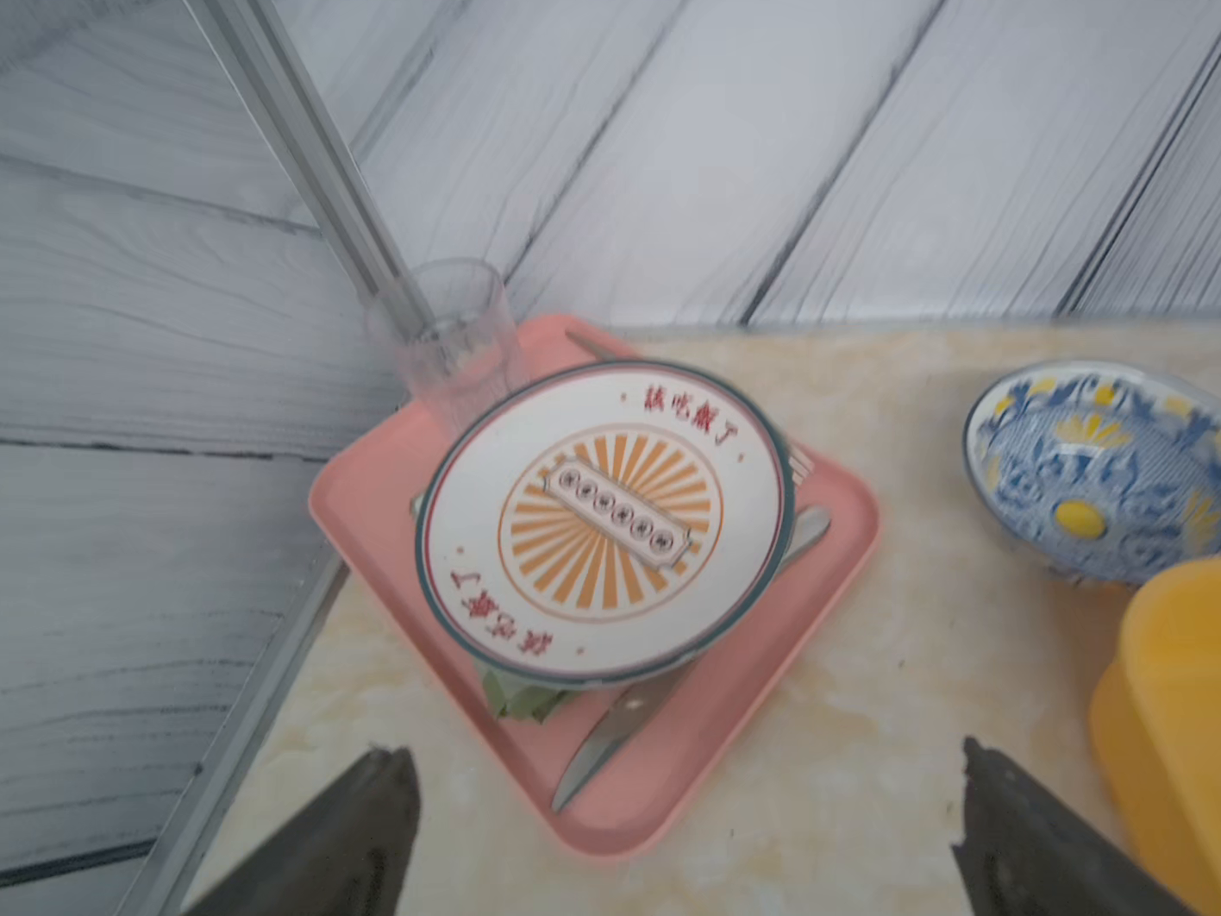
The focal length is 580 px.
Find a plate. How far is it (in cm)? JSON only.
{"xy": [604, 517], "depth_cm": 30.3}
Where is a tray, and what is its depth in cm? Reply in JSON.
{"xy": [362, 508], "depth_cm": 35.5}
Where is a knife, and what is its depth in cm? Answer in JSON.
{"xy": [609, 746], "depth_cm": 24.6}
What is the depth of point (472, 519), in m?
0.300
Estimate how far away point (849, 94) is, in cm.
35.4
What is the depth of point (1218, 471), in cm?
26.0
